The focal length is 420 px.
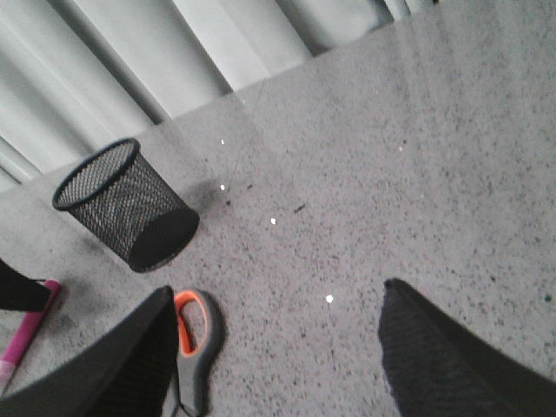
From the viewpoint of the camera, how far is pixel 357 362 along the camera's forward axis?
0.232 metres

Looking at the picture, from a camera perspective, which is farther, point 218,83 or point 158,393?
point 218,83

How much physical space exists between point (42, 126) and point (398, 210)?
2.151ft

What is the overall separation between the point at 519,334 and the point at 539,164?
0.387ft

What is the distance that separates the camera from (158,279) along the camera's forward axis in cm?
38.1

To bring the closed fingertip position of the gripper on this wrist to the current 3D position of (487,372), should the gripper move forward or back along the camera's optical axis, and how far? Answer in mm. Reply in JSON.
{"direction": "back", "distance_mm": 47}

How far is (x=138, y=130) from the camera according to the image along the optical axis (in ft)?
2.299

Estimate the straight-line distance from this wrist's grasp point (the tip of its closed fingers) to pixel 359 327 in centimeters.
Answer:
14.4

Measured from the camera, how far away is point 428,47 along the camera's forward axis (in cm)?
44.5

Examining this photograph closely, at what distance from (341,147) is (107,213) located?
21.3cm

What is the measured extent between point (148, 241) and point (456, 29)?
374 mm

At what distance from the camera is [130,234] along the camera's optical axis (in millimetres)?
378

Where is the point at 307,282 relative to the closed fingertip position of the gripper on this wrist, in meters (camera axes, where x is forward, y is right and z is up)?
(0.175, 0.017, -0.026)

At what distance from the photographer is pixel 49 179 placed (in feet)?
2.452

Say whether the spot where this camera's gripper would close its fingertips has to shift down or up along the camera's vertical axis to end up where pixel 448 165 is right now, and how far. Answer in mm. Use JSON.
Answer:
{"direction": "up", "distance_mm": 56}

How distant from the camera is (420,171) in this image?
0.316 meters

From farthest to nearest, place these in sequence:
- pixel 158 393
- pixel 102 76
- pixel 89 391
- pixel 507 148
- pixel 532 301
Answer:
pixel 102 76, pixel 507 148, pixel 532 301, pixel 158 393, pixel 89 391

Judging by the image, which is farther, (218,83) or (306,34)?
(218,83)

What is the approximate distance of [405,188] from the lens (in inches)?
12.25

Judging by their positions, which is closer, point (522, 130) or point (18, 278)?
point (522, 130)

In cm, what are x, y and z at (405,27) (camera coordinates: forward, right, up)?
(50.5, 14.6, 20.3)

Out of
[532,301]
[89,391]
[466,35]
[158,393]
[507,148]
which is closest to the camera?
[89,391]

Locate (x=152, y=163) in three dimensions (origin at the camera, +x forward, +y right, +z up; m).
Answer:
(0.578, -0.175, 0.048)

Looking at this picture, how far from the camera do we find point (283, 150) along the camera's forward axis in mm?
436

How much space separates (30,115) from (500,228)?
0.726 m

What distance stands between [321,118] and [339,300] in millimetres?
234

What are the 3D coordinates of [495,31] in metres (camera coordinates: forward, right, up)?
(0.404, 0.202, 0.158)
